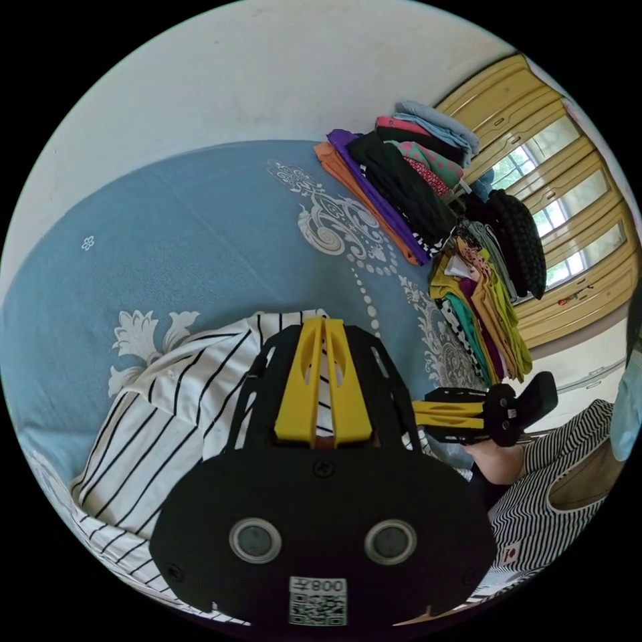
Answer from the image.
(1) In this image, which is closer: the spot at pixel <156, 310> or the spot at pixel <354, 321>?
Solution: The spot at pixel <156, 310>.
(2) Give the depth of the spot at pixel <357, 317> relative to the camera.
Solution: 36.6 cm.
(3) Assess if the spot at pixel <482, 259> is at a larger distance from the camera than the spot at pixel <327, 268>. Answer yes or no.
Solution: Yes.
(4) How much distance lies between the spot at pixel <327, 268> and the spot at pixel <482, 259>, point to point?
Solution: 55.1 cm.
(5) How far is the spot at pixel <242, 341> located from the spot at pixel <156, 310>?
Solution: 13.6 cm.
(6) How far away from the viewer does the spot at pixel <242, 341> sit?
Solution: 24.1 cm.
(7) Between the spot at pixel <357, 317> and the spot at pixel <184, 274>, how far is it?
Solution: 31.5 cm.
